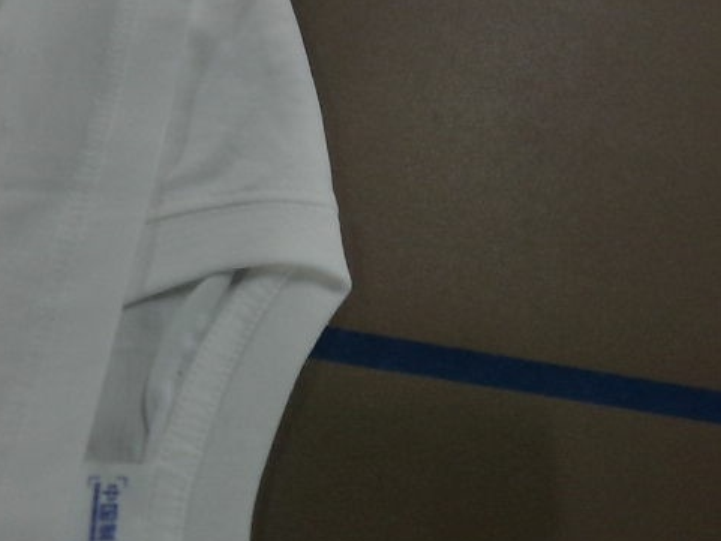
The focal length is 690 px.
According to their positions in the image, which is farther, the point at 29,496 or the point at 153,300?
the point at 153,300

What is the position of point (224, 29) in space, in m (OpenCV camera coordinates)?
(-0.042, -0.075, 0.218)

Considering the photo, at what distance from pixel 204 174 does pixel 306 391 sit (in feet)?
0.23

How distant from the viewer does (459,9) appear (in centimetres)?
23.3

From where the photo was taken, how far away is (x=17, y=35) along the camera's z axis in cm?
20.8

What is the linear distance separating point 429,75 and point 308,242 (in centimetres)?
7.2

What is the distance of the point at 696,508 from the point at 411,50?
16.7 cm

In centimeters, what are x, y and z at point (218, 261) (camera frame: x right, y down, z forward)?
(-4.0, -0.3, 19.8)

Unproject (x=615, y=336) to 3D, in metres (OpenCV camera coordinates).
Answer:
(0.078, 0.020, 0.210)

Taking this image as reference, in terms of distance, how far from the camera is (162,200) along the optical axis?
0.20m

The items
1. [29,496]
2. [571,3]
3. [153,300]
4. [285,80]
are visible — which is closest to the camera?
[29,496]

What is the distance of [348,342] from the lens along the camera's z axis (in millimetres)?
201

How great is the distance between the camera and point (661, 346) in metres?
0.21

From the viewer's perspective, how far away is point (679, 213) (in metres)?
0.22

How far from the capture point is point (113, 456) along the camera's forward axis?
7.14 inches

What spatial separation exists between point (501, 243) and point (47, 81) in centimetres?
14.2

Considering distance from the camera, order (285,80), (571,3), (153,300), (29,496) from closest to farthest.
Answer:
(29,496) < (153,300) < (285,80) < (571,3)

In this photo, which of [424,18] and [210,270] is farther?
[424,18]

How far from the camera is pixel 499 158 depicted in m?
0.22

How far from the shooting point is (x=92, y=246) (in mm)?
194

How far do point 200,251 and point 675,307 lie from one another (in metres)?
0.15

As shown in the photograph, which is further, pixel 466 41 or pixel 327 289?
pixel 466 41
